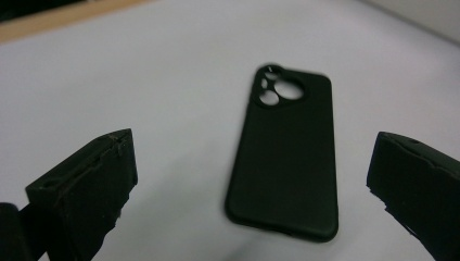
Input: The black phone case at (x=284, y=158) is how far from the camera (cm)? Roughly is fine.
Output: 18 centimetres
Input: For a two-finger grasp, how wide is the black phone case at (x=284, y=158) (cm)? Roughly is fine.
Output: 8 centimetres
